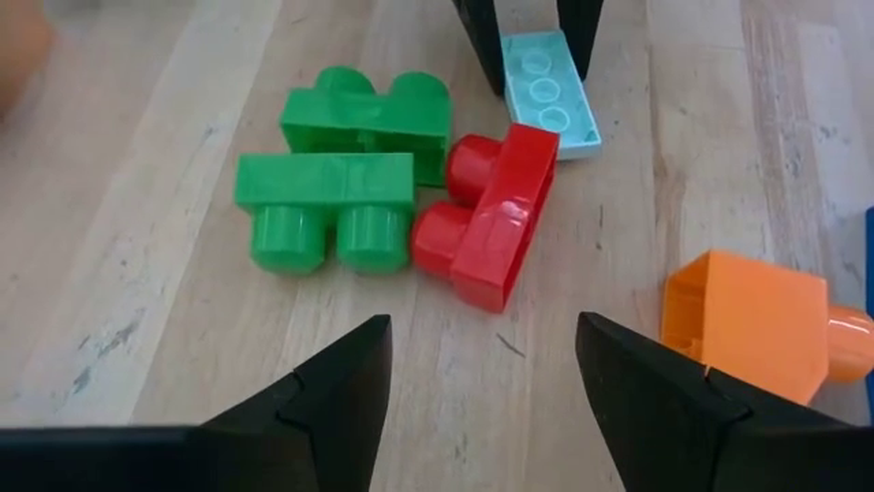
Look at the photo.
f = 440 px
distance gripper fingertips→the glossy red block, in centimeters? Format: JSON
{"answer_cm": 4.3}
